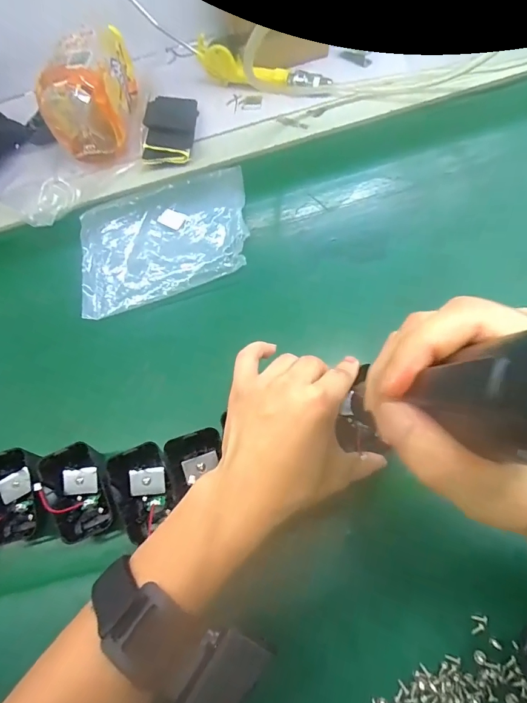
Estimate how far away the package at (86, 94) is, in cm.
48.8
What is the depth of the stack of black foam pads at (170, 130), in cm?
48.9
